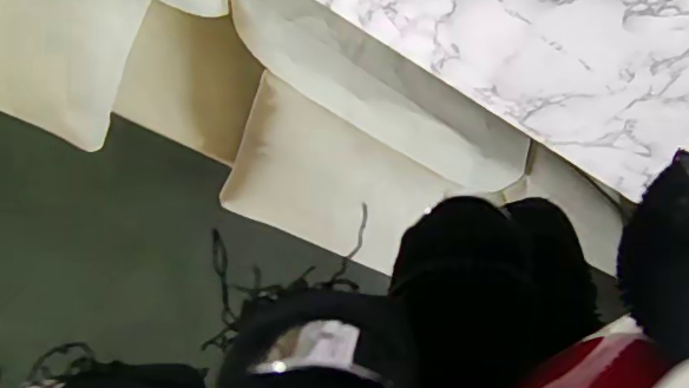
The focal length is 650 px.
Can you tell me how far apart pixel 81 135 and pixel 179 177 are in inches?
3.63

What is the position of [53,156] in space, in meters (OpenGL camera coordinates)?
(-0.236, 0.028, -0.573)

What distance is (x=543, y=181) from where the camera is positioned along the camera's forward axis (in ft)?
2.919

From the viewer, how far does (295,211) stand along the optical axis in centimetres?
71.8

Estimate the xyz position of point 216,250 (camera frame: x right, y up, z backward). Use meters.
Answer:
(-0.125, -0.059, -0.665)

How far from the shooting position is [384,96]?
2.452 feet

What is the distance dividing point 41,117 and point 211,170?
154mm

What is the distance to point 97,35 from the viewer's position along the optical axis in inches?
23.48

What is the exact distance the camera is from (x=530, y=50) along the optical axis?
50.2cm

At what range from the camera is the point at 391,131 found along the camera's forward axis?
2.518ft

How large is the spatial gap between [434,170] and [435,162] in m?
0.011

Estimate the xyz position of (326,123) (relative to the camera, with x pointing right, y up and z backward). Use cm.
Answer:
(-1.7, 7.6, -73.7)

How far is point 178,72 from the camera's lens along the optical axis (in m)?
0.643

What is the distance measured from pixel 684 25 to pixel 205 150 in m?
0.439

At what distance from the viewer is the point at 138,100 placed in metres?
0.618

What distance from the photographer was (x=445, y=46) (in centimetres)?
54.6

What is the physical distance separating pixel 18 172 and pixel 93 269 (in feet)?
0.322
